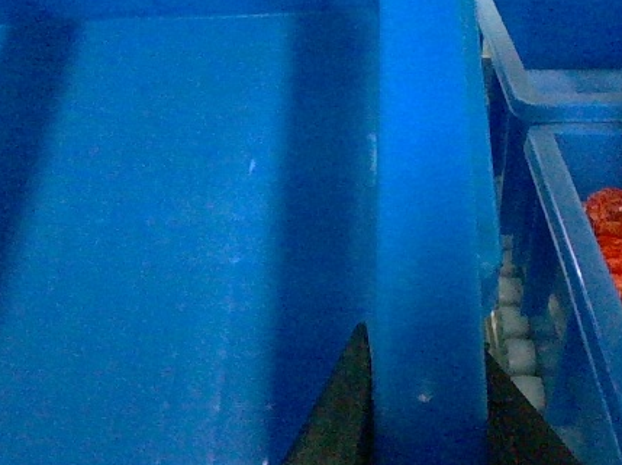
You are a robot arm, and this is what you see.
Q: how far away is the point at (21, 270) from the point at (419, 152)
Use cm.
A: 23.7
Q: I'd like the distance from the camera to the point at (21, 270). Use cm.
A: 27.5
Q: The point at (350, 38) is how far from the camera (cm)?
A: 29.7
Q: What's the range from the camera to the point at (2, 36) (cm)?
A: 33.3
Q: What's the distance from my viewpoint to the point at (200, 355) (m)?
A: 0.245
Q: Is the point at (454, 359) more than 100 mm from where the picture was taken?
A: nope
